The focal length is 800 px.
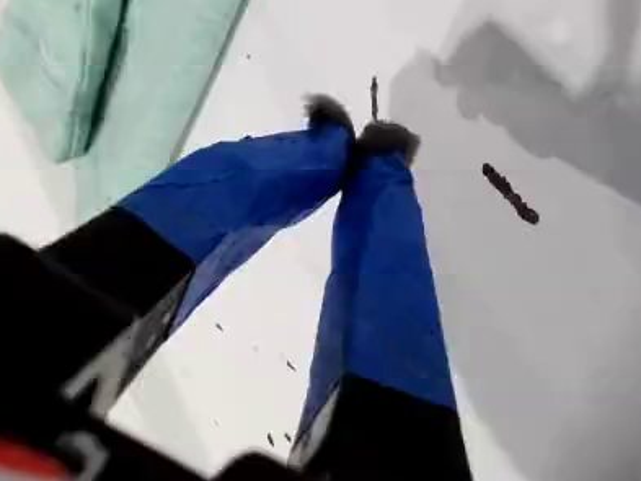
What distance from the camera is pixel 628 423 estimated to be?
14.1 cm

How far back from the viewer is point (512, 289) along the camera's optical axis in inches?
6.07

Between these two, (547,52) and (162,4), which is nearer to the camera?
(547,52)

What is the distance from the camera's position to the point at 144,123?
251 mm

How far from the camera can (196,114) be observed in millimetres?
232

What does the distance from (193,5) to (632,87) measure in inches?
4.91

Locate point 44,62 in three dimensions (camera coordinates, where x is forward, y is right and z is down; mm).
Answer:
(310, -105, -68)

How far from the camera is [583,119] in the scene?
0.134 m

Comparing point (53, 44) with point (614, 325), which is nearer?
point (614, 325)

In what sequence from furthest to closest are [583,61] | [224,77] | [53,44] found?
[53,44] > [224,77] > [583,61]

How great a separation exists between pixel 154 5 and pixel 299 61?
0.062m

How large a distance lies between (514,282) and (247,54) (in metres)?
0.094

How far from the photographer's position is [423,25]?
156mm

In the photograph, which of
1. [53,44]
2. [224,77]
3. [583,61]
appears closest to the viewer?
[583,61]

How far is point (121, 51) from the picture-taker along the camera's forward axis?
251mm

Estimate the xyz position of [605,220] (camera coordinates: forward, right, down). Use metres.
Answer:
(0.135, 0.049, -0.003)

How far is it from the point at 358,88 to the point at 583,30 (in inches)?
2.25

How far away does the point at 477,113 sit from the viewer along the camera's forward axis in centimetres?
15.1

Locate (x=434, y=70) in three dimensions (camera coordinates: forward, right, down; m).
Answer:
(0.156, 0.023, -0.034)

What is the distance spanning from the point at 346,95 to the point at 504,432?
8.0cm

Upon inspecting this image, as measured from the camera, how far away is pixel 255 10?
19.7 cm

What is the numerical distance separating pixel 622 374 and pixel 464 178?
0.153 feet

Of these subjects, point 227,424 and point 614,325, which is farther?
point 227,424
